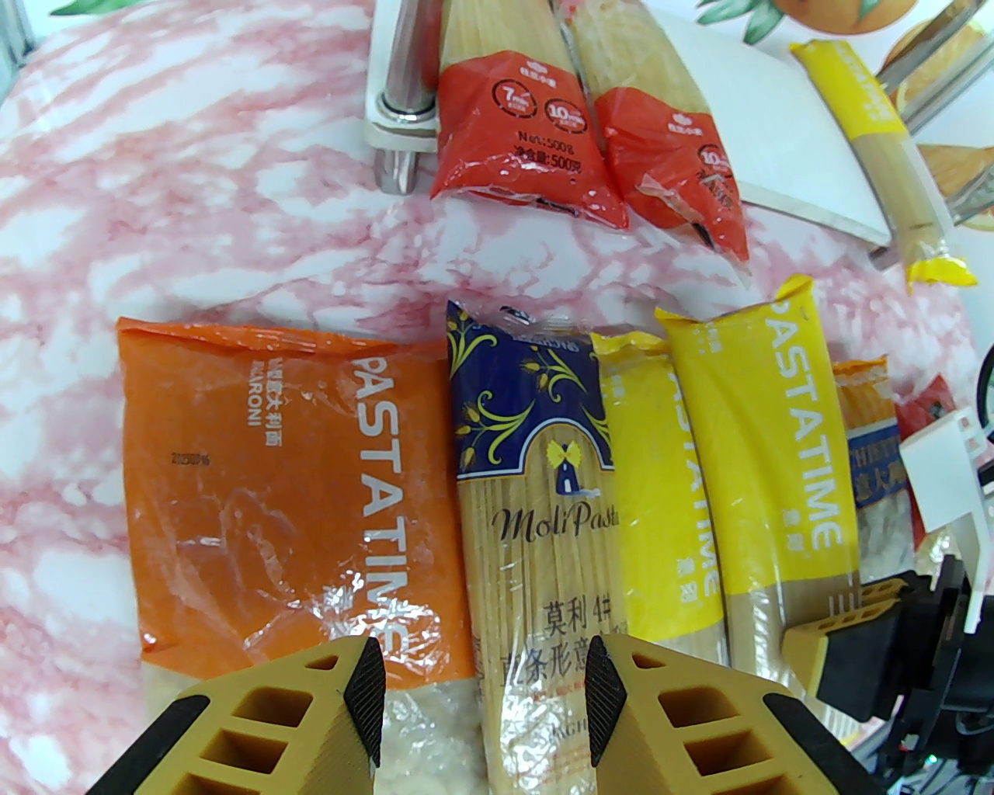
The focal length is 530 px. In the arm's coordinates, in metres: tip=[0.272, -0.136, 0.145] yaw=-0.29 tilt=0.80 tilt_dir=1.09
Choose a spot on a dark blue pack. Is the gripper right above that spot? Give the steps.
Dark blue pack: at (535, 481)
Spot straight below the gripper: (404, 602)
Error right in the image ≈ 0.050 m
Error up in the image ≈ 0.046 m
Image right, in the arm's axes = (cos(yaw), sin(yaw)) = (cos(-0.29), sin(-0.29)) = (0.958, -0.286)
Image up, in the arm's axes = (-sin(yaw), cos(yaw)) = (0.286, 0.958)
Move = error right * image right + error up * image up = 0.050 * (0.958, -0.286) + 0.046 * (0.286, 0.958) = (0.061, 0.030) m
Target = tip + move = (0.272, -0.136) + (0.061, 0.030) = (0.333, -0.106) m
Distance to move = sqrt(0.061^2 + 0.030^2) = 0.068 m
Lined up (within 0.02 m)? 0.068 >= 0.02, so no
